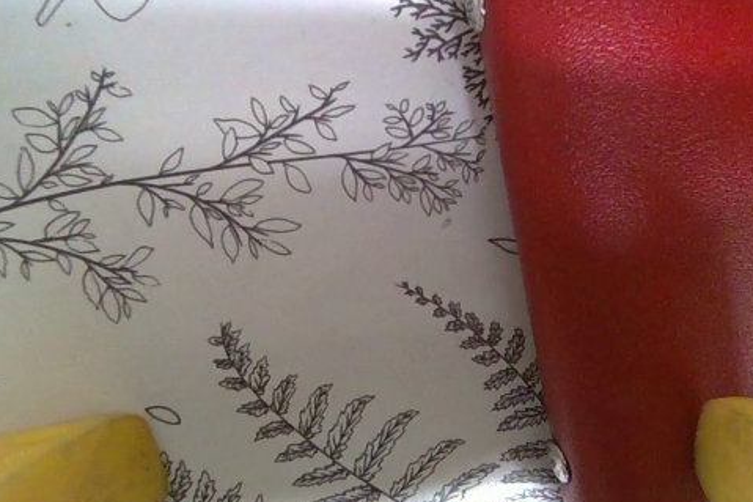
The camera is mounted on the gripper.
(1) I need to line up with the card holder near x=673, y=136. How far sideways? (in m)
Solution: 0.033 right
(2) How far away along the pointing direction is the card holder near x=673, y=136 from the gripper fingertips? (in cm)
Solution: 1.1
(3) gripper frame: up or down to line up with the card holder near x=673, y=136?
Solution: up
